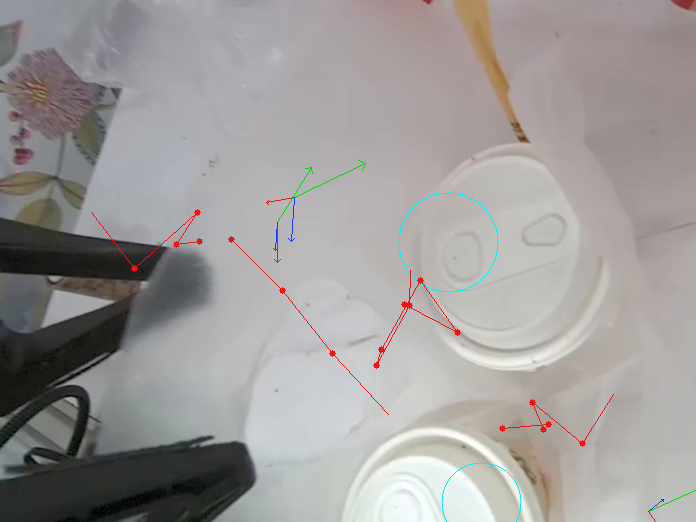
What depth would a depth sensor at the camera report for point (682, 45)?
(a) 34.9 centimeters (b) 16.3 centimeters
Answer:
(a) 34.9 centimeters
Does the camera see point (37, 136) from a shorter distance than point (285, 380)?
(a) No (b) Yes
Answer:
(a) No
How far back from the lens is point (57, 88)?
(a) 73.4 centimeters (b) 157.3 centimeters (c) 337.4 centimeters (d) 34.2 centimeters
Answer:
(a) 73.4 centimeters
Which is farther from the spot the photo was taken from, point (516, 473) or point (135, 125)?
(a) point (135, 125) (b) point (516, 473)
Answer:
(a) point (135, 125)
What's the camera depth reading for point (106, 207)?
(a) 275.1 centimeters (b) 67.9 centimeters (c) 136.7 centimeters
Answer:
(b) 67.9 centimeters
